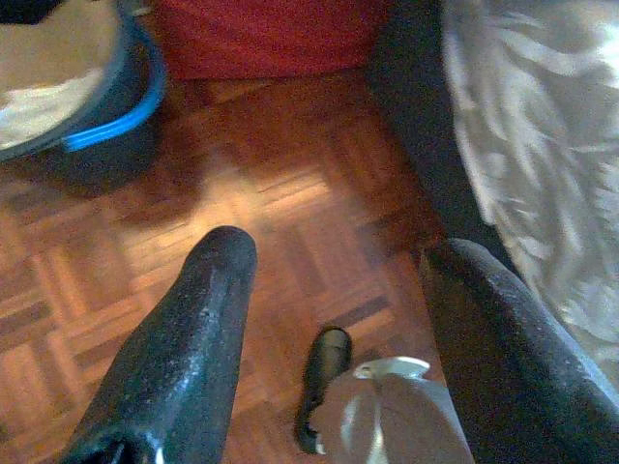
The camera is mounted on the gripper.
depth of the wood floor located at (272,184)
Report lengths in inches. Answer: Maybe 26.7 inches.
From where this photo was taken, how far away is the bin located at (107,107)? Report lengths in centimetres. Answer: I'd say 40.7 centimetres.
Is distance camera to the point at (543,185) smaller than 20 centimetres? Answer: no
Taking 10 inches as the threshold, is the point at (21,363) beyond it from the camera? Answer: yes
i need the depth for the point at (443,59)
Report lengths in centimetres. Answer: It's roughly 44.5 centimetres from the lens.
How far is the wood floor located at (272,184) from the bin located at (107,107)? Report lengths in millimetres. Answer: Approximately 311 millimetres.
